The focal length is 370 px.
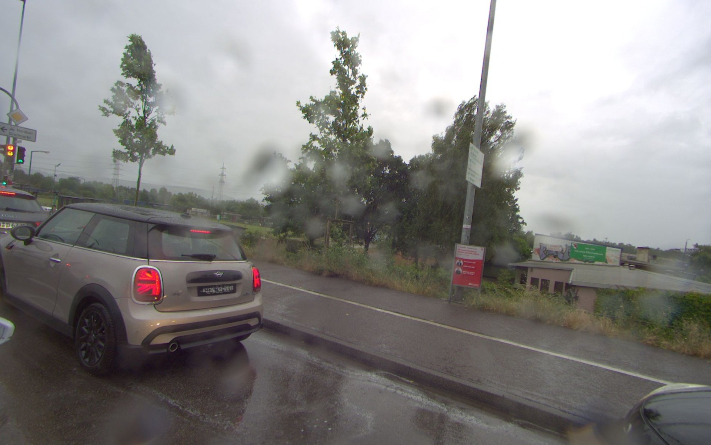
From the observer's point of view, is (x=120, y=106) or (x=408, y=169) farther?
(x=408, y=169)

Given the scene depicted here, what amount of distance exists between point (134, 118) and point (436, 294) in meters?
16.3

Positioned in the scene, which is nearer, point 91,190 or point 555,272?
point 91,190

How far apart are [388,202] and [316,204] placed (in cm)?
1288

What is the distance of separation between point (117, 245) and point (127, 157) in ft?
55.3

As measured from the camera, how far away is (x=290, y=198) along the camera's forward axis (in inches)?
1719

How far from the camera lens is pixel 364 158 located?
34.9 ft

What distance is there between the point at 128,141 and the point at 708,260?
93405 mm

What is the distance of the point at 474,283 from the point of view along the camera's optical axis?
26.2 ft

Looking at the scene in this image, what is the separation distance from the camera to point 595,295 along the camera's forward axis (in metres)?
16.5

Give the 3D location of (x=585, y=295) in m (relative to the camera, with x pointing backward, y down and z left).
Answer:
(-16.68, 2.77, -10.43)

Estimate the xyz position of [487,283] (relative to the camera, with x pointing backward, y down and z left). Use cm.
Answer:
(-957, 130, -342)

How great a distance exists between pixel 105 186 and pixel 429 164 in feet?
79.7

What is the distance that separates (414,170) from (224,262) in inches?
1480

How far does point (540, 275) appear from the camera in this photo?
34882 millimetres

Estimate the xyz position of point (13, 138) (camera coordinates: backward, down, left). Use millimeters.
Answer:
(-18152, -4476, 17048)

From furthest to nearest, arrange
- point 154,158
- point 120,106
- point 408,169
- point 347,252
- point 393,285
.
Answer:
point 408,169 > point 154,158 > point 120,106 > point 347,252 > point 393,285

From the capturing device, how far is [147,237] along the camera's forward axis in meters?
3.34

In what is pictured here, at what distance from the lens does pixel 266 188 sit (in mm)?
44127

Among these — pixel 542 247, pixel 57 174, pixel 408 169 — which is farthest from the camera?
pixel 542 247

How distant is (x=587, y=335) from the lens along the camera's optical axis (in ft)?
21.3

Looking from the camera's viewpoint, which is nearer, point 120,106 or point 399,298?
point 399,298

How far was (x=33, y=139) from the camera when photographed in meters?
18.8
